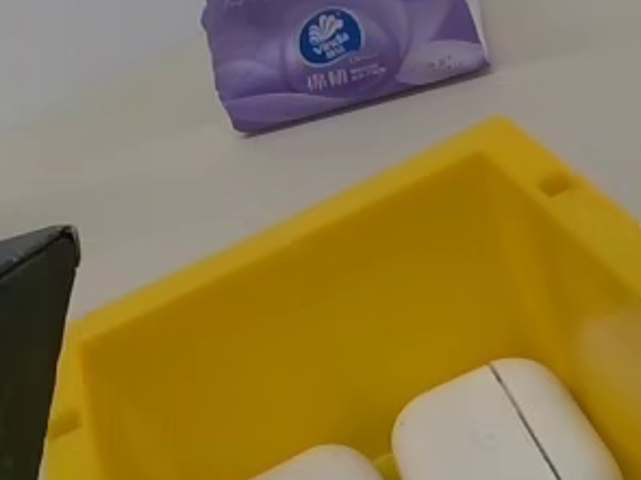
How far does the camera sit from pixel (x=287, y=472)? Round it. 8 inches
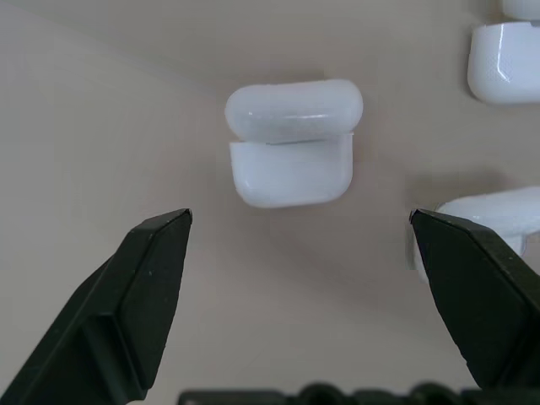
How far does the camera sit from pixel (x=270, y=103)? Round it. 4 inches
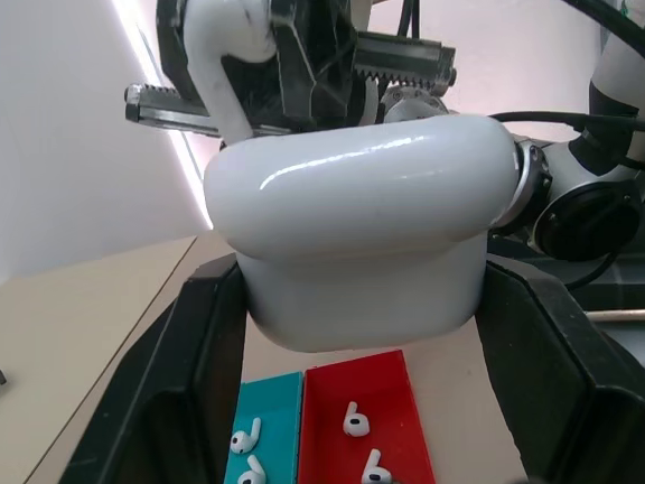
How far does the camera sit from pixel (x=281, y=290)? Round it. 3 inches
